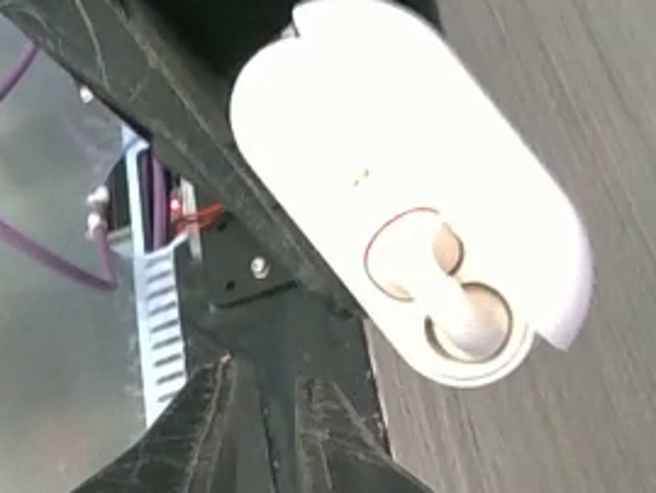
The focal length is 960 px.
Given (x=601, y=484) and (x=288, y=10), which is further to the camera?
(x=601, y=484)

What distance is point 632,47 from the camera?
0.515 meters

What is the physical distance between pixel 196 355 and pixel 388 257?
1.233ft

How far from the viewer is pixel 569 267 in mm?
141

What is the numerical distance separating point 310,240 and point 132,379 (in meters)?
0.387

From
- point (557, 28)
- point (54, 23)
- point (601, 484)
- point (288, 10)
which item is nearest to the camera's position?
point (54, 23)

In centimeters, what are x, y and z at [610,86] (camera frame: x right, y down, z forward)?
(14.7, -8.3, 50.8)

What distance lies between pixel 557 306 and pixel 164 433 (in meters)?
0.063

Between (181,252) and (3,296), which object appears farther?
(3,296)

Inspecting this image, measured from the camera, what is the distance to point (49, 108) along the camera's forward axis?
0.659 metres

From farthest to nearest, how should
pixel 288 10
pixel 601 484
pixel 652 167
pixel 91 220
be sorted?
1. pixel 91 220
2. pixel 652 167
3. pixel 601 484
4. pixel 288 10

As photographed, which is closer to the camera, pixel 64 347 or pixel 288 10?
pixel 288 10

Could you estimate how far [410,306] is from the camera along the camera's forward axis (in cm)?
15.7

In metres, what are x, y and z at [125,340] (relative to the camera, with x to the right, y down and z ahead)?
(-0.116, 0.054, 0.540)

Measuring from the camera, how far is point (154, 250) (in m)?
0.564

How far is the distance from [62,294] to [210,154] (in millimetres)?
434

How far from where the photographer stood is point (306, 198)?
157mm

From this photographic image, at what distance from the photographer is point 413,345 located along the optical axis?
6.30 inches

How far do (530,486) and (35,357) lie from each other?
298mm

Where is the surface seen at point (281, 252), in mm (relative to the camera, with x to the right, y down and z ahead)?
(-8, 1, 170)

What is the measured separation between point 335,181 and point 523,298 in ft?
0.114

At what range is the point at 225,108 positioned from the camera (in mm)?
175

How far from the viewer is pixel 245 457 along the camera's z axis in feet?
1.561
